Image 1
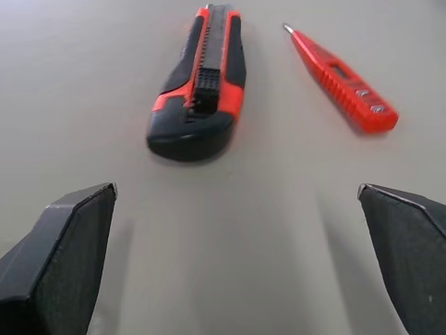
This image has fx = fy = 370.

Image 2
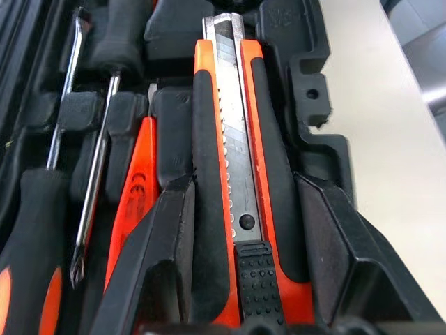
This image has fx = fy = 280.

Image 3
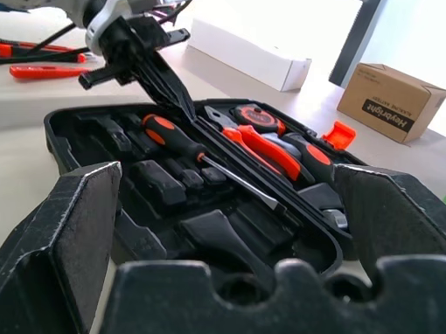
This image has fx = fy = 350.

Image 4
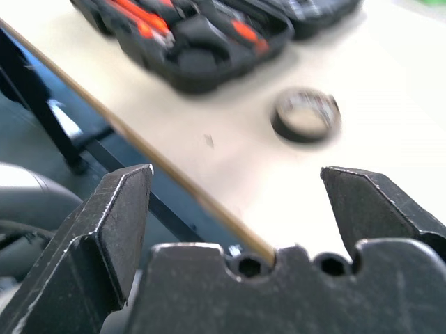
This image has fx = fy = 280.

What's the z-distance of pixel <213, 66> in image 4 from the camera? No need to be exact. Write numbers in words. Twenty-five centimetres
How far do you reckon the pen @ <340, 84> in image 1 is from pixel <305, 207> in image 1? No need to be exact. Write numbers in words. Eight centimetres
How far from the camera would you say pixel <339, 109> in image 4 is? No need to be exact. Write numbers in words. Twenty-four centimetres
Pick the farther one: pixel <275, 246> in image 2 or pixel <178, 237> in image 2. Pixel <275, 246> in image 2
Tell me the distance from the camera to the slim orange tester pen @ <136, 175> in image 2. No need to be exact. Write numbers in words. Eleven centimetres
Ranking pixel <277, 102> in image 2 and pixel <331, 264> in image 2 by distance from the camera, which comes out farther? Pixel <277, 102> in image 2
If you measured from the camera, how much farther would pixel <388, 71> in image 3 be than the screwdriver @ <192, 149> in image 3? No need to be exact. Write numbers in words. Twenty-nine centimetres
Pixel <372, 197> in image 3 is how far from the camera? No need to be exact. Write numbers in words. Eight centimetres
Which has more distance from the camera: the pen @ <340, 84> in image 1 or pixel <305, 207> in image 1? The pen @ <340, 84> in image 1
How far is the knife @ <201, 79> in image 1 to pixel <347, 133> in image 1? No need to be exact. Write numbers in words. Seven centimetres
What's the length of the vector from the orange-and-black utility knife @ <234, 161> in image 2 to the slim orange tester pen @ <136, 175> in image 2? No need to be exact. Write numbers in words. Four centimetres
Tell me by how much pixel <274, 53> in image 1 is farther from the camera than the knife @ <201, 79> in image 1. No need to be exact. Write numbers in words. Five centimetres
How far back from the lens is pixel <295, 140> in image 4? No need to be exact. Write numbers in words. Twenty-two centimetres
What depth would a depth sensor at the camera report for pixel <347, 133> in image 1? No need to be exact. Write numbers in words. Seventeen centimetres
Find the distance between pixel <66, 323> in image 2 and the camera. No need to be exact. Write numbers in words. Ten centimetres
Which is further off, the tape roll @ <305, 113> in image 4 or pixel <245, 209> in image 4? The tape roll @ <305, 113> in image 4
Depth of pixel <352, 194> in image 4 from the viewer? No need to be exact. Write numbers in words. Eight centimetres
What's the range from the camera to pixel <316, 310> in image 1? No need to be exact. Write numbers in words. Eleven centimetres
